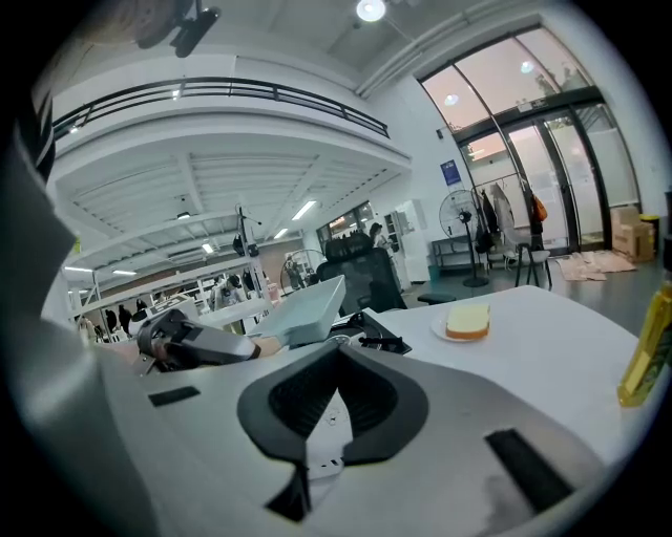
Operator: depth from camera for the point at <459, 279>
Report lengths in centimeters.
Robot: 236.0 centimeters
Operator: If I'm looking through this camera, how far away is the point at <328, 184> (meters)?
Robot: 3.551 meters
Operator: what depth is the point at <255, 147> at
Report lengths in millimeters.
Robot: 1453 millimeters
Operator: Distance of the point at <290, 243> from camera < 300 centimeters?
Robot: No
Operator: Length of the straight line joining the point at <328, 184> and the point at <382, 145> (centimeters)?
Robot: 157.1 centimeters
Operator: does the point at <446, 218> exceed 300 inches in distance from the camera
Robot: No
